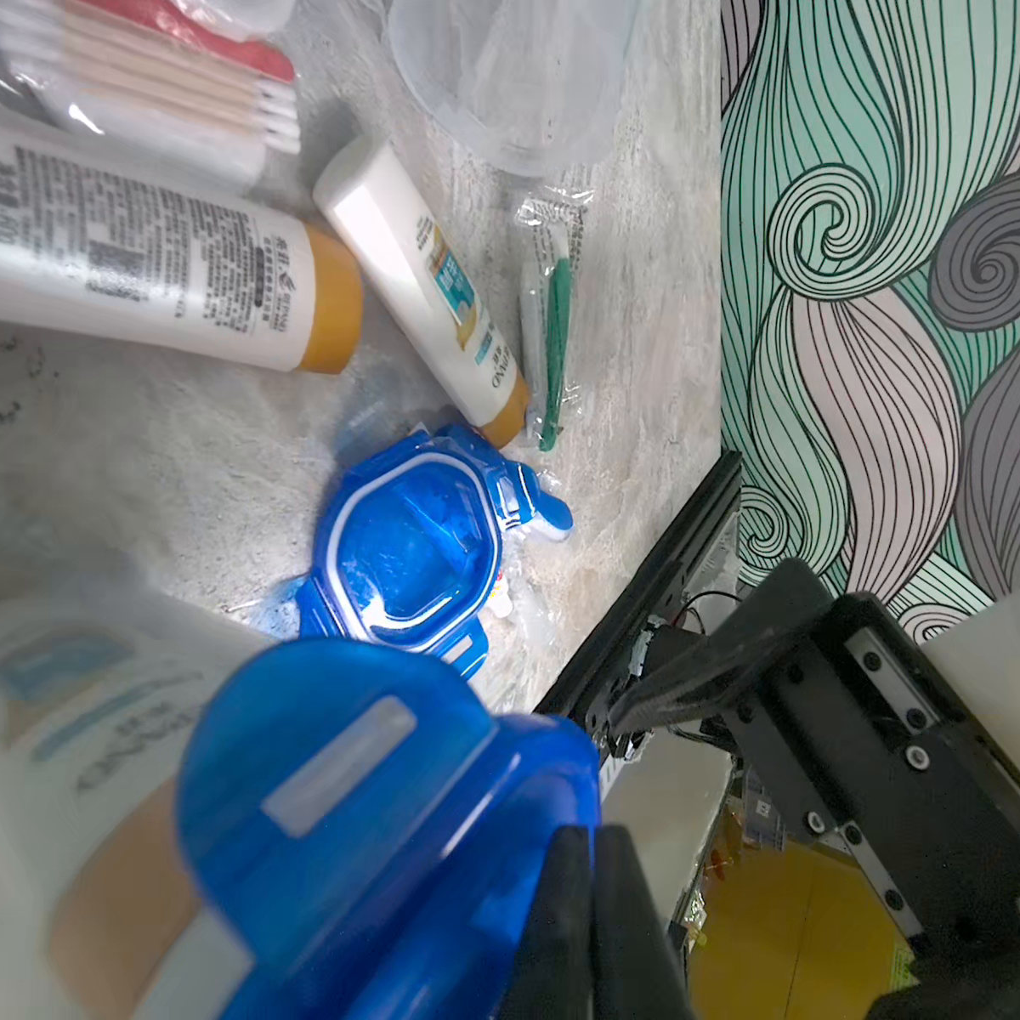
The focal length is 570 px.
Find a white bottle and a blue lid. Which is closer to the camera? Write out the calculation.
White bottle: at (371, 203), depth ≈ 18.5 cm
Blue lid: at (422, 507), depth ≈ 23.9 cm
Depths: 18.5 < 23.9
Closer to the camera: white bottle
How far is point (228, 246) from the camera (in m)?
0.148
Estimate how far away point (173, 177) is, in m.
0.143
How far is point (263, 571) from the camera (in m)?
0.194
